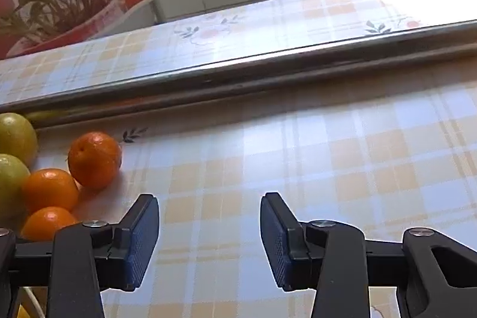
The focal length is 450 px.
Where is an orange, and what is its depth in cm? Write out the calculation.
Position in the image: (94, 159)
Edge pixels: (75, 178), (114, 140)
Apparent size = sqrt((114 - 75)^2 + (178 - 140)^2) = 54 px
Actual size: about 3.8 cm
Distance = focal length * actual size / apparent size = 450 * 3.8 / 54 = 31.7 cm
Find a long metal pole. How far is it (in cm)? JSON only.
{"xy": [277, 70], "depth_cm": 32.4}
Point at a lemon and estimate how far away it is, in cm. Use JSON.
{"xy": [11, 135], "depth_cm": 32.8}
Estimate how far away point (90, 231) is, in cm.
9.8
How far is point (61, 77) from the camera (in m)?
0.450
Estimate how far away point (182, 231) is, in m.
0.263
